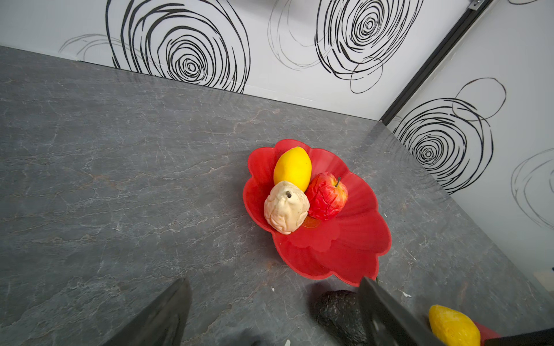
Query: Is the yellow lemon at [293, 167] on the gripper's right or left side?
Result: right
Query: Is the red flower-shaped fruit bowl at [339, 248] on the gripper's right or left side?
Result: right
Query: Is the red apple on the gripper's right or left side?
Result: right
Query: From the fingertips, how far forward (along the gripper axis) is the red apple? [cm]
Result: 19.7
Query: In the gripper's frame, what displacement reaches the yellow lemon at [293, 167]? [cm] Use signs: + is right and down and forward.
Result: (3.3, 4.1, 22.4)
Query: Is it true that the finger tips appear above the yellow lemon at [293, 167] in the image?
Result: no
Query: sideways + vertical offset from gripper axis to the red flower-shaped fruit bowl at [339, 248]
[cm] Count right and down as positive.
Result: (10.8, 15.3)
